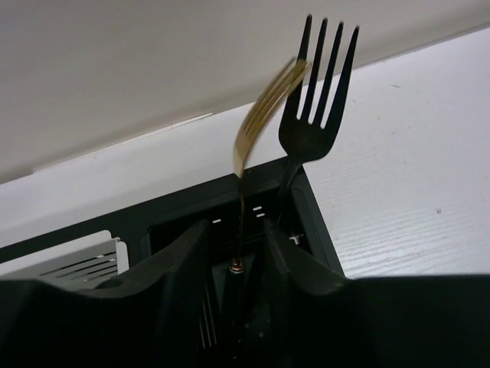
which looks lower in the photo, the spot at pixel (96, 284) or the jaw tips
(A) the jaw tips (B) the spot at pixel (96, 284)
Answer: (B) the spot at pixel (96, 284)
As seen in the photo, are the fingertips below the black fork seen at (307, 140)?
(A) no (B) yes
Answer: (B) yes
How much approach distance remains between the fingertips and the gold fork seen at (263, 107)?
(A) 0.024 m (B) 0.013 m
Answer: (A) 0.024 m
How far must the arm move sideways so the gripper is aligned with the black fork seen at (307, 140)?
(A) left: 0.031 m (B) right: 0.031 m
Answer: (B) right: 0.031 m
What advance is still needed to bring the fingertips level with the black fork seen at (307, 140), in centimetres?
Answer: 1.6 cm
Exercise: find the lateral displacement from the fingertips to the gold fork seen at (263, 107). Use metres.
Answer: right: 0.012 m
